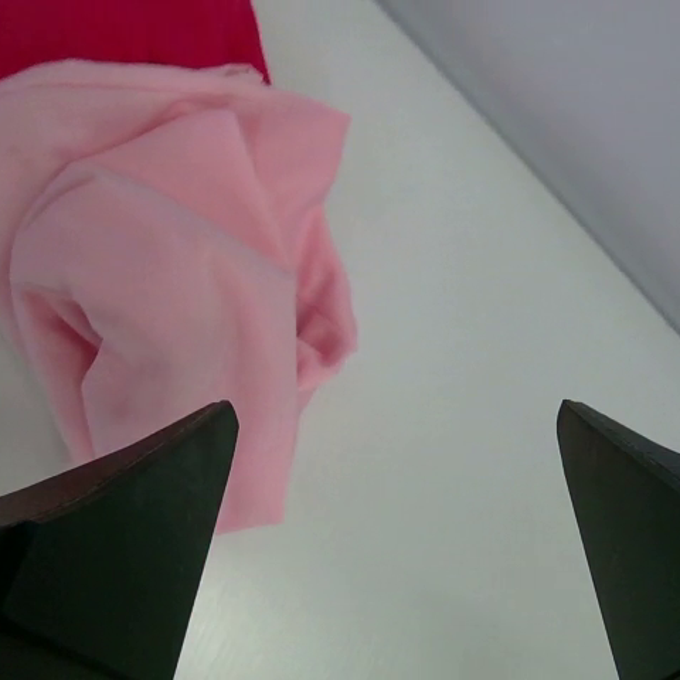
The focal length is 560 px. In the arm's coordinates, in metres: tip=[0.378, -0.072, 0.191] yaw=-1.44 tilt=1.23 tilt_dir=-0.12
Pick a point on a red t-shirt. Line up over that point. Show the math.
Red t-shirt: at (101, 31)
Where the gripper would land: (199, 455)
Error right in the picture ≈ -0.079 m
Error up in the picture ≈ 0.196 m
Picture right, in the arm's axes = (cos(yaw), sin(yaw)) = (cos(-1.44), sin(-1.44)) = (0.130, -0.991)
Picture up, in the arm's axes = (-sin(yaw), cos(yaw)) = (0.991, 0.130)
Move = error right × picture right + error up × picture up = -0.079 × (0.130, -0.991) + 0.196 × (0.991, 0.130) = (0.184, 0.104) m
New position = tip + move = (0.378, -0.072) + (0.184, 0.104) = (0.562, 0.032) m
Length of the move = √(0.184² + 0.104²) = 0.211 m
Lined up to begin with (within 0.02 m)? 0.211 ≥ 0.02, so no
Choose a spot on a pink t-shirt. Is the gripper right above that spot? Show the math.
Pink t-shirt: at (186, 284)
Where the gripper would land: (199, 455)
Error right in the picture ≈ -0.031 m
Error up in the picture ≈ 0.069 m
Picture right, in the arm's axes = (cos(yaw), sin(yaw)) = (cos(-1.44), sin(-1.44)) = (0.130, -0.991)
Picture up, in the arm's axes = (-sin(yaw), cos(yaw)) = (0.991, 0.130)
Move = error right × picture right + error up × picture up = -0.031 × (0.130, -0.991) + 0.069 × (0.991, 0.130) = (0.064, 0.040) m
New position = tip + move = (0.378, -0.072) + (0.064, 0.040) = (0.442, -0.032) m
Length of the move = √(0.064² + 0.040²) = 0.075 m
Lined up (within 0.02 m)? 0.075 ≥ 0.02, so no
